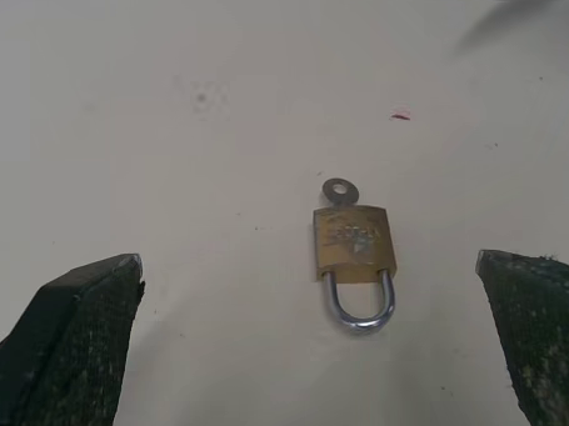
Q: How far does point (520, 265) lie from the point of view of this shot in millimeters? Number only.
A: 87
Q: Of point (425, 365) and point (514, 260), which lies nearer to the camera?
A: point (514, 260)
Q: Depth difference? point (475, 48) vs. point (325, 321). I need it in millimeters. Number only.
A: 76
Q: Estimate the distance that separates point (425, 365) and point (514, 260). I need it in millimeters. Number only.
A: 46
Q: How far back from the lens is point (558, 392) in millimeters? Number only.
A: 75
